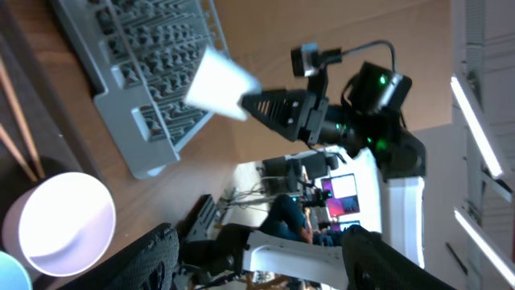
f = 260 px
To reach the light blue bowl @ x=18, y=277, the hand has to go left.
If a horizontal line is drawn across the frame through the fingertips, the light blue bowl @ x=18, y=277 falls below it.
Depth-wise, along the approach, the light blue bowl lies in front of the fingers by 10.0 centimetres.
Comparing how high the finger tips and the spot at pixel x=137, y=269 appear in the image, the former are higher.
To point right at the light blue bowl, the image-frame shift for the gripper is down.
